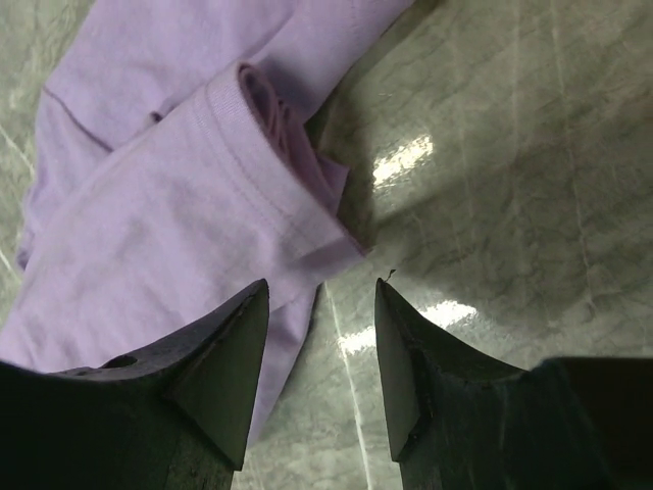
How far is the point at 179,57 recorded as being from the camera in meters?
0.177

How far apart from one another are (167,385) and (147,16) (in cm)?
17.7

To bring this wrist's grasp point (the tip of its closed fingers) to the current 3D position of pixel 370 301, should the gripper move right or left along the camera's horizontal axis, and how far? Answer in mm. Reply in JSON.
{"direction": "right", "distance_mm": 21}

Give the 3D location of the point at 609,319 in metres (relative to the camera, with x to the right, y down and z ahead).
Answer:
(0.091, 0.025, 0.131)

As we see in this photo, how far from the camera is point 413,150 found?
0.143 m

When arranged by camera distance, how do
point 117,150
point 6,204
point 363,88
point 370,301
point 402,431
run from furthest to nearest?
point 6,204 → point 117,150 → point 370,301 → point 363,88 → point 402,431

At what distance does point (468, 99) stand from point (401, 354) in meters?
0.087

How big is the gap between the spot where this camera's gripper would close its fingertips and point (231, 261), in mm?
36

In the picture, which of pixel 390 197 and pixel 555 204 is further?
pixel 390 197

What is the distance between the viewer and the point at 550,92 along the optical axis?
11.9 centimetres

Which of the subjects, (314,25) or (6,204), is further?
(6,204)

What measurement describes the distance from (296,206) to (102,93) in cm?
14.2

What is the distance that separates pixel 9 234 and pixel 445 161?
1.026 feet

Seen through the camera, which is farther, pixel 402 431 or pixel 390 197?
pixel 390 197

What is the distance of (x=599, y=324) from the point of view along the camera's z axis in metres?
0.132

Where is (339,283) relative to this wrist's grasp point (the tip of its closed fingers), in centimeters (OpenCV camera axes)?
(0.7, -0.1, 2.5)

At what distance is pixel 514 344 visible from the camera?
0.147 metres

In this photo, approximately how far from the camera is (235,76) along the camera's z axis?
117 mm

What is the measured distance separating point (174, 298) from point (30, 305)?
0.260 feet

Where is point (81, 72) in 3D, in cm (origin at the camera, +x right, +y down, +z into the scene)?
(-13.2, -8.8, 20.6)

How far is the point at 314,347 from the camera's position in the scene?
0.626ft

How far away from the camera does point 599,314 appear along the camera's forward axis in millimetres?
132

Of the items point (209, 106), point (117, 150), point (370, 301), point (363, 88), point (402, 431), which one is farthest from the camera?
point (117, 150)

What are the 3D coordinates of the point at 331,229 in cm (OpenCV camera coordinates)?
(-0.1, -0.5, 14.6)

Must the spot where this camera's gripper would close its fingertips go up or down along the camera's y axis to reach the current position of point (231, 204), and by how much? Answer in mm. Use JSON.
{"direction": "up", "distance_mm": 32}

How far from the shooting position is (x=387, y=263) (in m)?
0.161

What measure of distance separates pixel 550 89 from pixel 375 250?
0.081m
